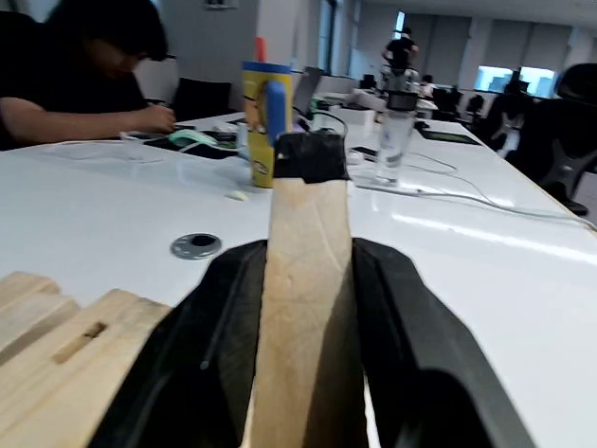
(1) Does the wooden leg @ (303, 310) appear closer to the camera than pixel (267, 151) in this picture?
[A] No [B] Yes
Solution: [B] Yes
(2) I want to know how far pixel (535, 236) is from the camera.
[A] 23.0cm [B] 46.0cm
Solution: [B] 46.0cm
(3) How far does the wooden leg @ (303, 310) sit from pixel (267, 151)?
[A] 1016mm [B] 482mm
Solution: [B] 482mm
